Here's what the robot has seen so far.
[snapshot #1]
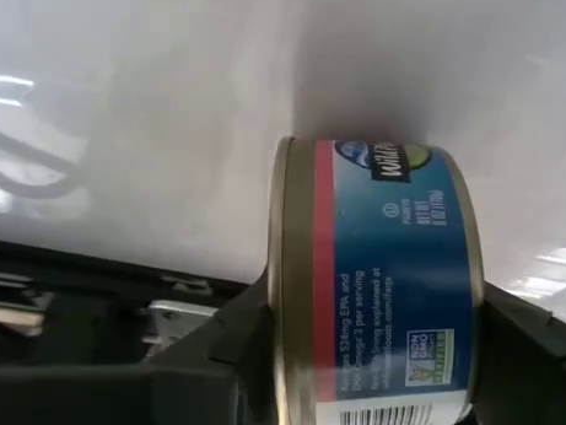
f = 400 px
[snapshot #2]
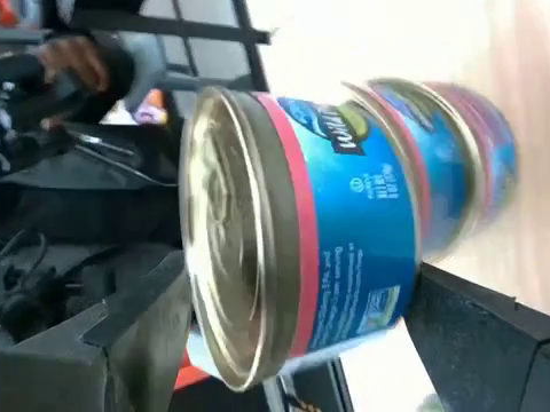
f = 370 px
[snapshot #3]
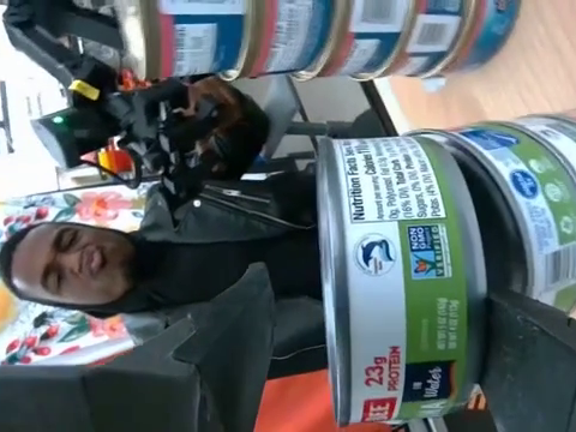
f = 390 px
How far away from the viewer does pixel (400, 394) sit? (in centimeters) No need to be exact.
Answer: 9 cm
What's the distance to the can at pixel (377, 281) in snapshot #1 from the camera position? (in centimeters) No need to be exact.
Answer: 7 cm
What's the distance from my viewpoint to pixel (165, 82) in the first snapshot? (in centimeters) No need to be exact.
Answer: 12 cm
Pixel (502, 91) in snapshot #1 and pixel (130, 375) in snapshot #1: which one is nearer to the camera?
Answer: Pixel (130, 375) in snapshot #1
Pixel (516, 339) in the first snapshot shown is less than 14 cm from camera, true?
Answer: Yes
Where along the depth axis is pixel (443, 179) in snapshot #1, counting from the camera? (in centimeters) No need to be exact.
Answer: 9 cm
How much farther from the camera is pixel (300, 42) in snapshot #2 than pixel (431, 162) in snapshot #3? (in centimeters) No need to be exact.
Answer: 18 cm
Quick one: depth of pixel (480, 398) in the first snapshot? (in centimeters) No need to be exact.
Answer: 8 cm
